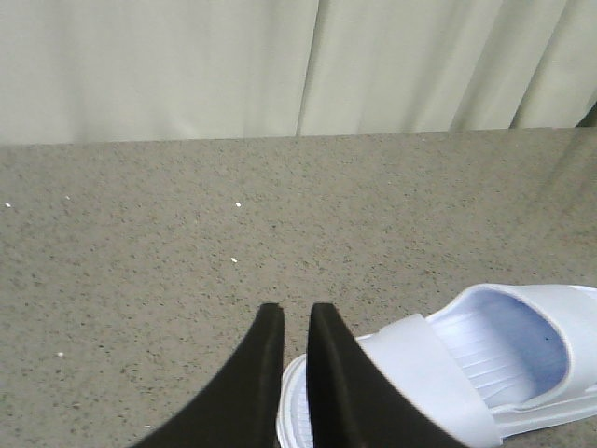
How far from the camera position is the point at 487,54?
65.3cm

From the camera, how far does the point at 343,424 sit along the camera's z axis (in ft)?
0.22

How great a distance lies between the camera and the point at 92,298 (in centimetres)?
34.8

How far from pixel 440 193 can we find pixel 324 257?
20.9 centimetres

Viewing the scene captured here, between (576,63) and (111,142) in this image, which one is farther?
(576,63)

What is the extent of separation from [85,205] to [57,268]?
0.07m

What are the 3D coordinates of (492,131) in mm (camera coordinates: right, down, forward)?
(310, -119, 740)

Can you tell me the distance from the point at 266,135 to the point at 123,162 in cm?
17.7

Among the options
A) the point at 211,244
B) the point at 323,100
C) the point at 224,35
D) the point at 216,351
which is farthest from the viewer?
the point at 323,100

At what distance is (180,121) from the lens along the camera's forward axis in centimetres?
51.9

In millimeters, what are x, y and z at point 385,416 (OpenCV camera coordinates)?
(13, 31, 69)

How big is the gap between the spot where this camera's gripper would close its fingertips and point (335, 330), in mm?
22

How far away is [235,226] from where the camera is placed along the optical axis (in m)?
0.44

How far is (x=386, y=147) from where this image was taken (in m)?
0.62

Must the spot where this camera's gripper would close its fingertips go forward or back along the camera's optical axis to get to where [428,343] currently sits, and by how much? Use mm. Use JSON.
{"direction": "forward", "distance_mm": 192}

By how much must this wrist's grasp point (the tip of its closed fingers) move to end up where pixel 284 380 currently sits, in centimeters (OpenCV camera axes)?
(-0.9, 7.8, 17.7)

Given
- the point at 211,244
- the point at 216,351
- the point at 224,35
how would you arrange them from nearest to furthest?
the point at 216,351
the point at 211,244
the point at 224,35

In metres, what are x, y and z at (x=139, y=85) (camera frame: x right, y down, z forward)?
(-0.164, -0.124, 0.475)

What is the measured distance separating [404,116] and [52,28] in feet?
1.46

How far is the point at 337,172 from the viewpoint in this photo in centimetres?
55.0

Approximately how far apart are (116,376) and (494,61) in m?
0.62

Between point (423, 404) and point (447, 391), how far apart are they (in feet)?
0.06

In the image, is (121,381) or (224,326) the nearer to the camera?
(121,381)

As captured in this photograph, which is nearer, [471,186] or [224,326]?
[224,326]

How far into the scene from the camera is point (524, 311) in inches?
14.21

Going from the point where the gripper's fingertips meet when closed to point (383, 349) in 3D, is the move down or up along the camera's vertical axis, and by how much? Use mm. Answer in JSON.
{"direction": "down", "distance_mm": 63}

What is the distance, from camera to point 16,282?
34.4 centimetres
